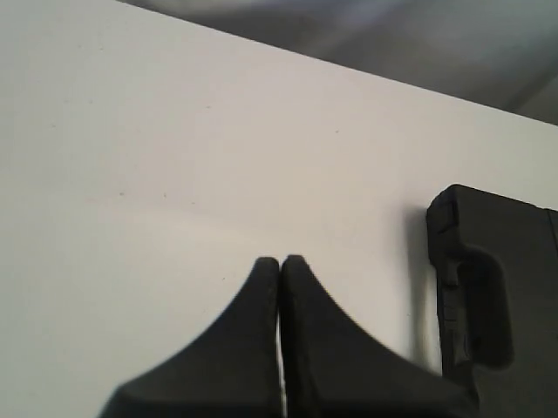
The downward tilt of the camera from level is 56 deg.
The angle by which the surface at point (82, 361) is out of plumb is 90 deg.
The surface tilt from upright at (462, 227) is 85 deg.
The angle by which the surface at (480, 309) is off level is 67 deg.
